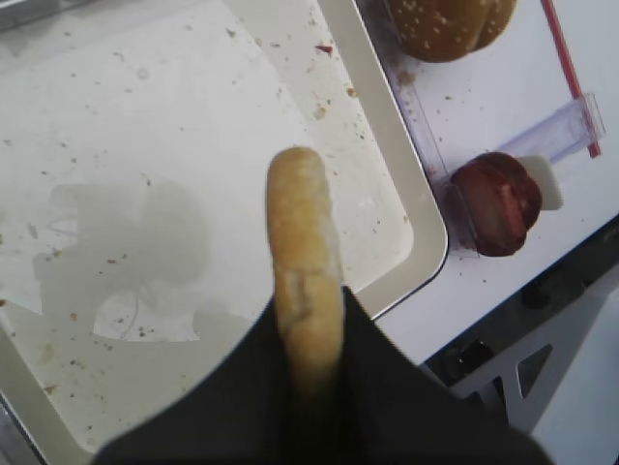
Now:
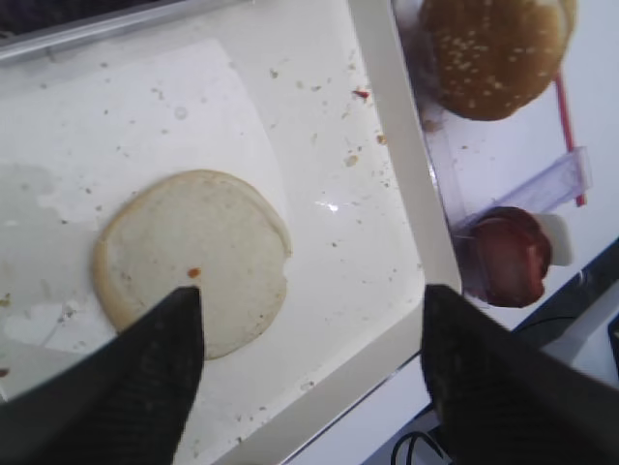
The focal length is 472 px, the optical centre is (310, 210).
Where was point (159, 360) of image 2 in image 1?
on the gripper
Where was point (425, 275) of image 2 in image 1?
[412, 227]
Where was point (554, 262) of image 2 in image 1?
[545, 207]
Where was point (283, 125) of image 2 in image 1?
[246, 82]
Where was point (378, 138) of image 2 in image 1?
[348, 90]
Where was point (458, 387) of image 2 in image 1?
on the gripper
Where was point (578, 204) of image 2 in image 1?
[592, 155]
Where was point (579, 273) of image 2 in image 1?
[600, 228]
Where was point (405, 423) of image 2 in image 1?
hidden
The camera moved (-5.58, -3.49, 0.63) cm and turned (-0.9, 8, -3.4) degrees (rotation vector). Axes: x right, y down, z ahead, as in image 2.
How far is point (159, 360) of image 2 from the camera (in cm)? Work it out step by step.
In image 1: it moves with the camera, so can't triangulate
Estimated depth: about 9.0 cm
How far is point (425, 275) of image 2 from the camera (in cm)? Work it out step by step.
In image 1: (412, 227)
Lens distortion: small
Corrected for the turn = (412, 227) rotated by (0.9, -8, 3.4) degrees = (344, 223)
Shift in x = 344 - 425 = -81 px
Pixels from centre = 344 - 310 = 34 px
Depth = (focal length * move right - pixels from centre * move ahead) / shift = (472 * (-5.58) - 34 * 0.63) / (-81) = (-2633.76 - 21.42) / (-81) = -2655.18 / (-81) = 32.8 cm
